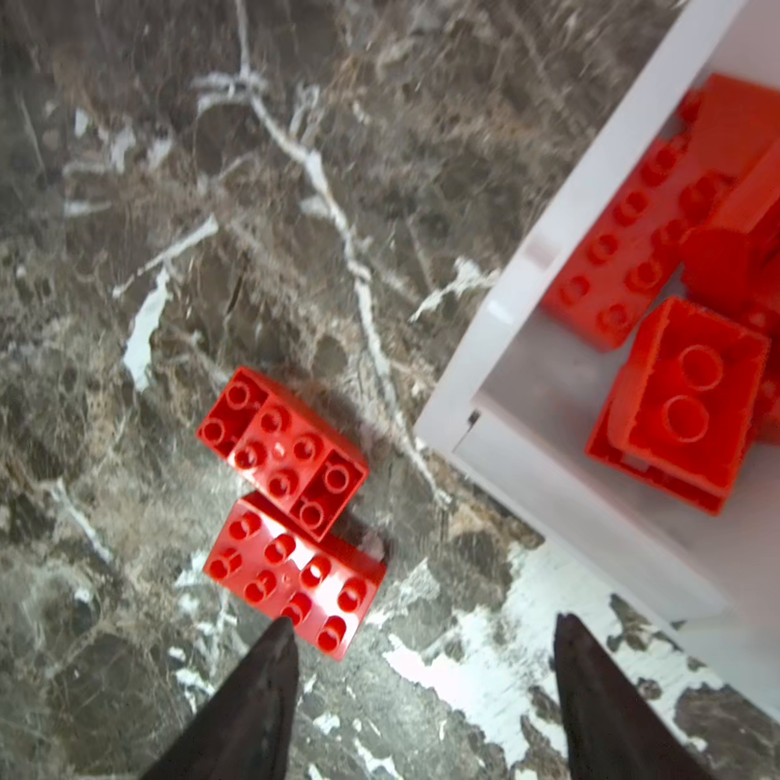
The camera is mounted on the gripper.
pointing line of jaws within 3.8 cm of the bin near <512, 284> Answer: No.
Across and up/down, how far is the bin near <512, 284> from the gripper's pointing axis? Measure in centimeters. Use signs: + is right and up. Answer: (2.0, 6.3)
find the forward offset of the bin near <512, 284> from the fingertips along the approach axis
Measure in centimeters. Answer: 3.7
